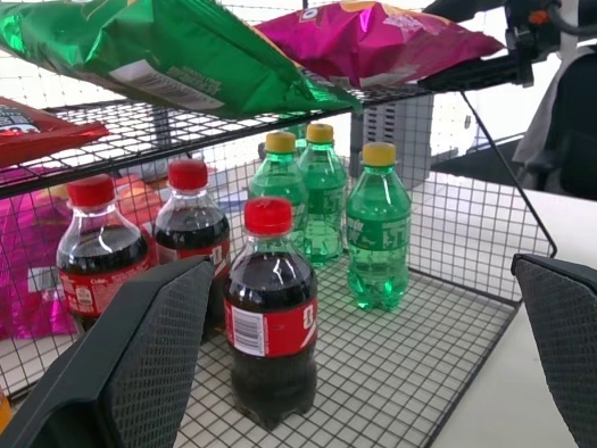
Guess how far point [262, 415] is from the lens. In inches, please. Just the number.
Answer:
11.6
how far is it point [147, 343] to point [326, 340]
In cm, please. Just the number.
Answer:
33.5
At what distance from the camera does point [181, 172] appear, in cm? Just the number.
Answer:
33.5
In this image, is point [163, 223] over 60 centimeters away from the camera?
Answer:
No
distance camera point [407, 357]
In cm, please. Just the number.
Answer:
36.5
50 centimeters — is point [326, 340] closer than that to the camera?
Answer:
Yes
